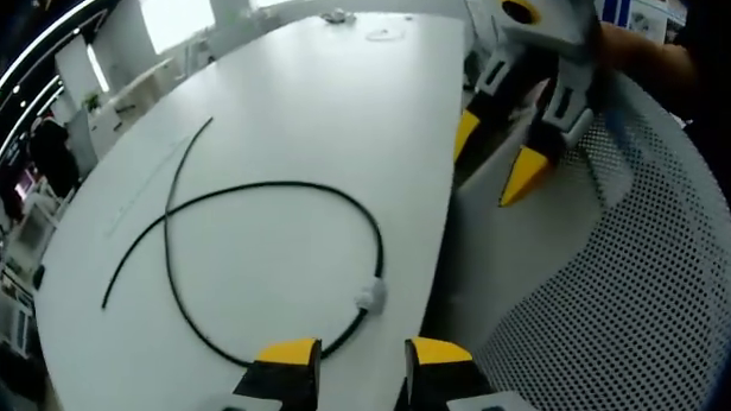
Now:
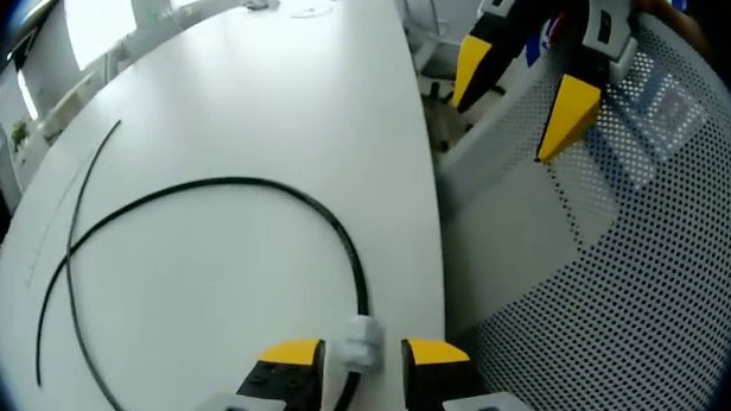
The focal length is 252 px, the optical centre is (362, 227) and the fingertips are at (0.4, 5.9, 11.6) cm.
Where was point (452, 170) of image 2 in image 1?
[467, 193]
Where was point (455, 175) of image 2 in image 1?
[465, 197]
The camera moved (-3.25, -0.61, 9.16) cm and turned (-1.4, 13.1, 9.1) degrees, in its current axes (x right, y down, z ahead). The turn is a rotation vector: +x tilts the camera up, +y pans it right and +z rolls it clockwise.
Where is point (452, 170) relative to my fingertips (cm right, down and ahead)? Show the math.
Match in image 1: (467, 193)
Lens distortion: small
Without the rotation = (467, 193) rotated by (1.4, -13.1, -9.1) degrees = (398, 178)
Parallax in x = 398 - 452 = -54 px
Pixels from centre = 398 - 362 = 36 px
Depth = (focal length · move right - pixels from centre · move ahead) / parallax = (252 · (-3.25) - 36 · 9.16) / (-54) = (-819 - 329.76) / (-54) = -1148.76 / (-54) = 21.3 cm
Right of the camera ≈ 8.1 cm
Down from the camera ≈ -5.1 cm
Offset = (right, down, depth) - fingertips = (8.1, -5.1, 21.3) - (0.4, 5.9, 11.6) = (7.7, -11.0, 9.7) cm
If I closed now, would that point be between the fingertips? no
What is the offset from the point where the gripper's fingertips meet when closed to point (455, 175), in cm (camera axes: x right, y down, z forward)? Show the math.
Match in image 1: (465, 197)
Lens distortion: small
Without the rotation = (465, 197) rotated by (1.4, -13.1, -9.1) degrees = (397, 182)
Parallax in x = 397 - 455 = -58 px
Pixels from centre = 397 - 362 = 35 px
Depth = (focal length · move right - pixels from centre · move ahead) / parallax = (252 · (-3.25) - 35 · 9.16) / (-58) = (-819 - 320.6) / (-58) = -1139.6 / (-58) = 19.6 cm
Right of the camera ≈ 7.7 cm
Down from the camera ≈ -4.4 cm
Offset = (right, down, depth) - fingertips = (7.7, -4.4, 19.6) - (0.4, 5.9, 11.6) = (7.3, -10.3, 8.0) cm
If I closed now, would that point be between the fingertips? no
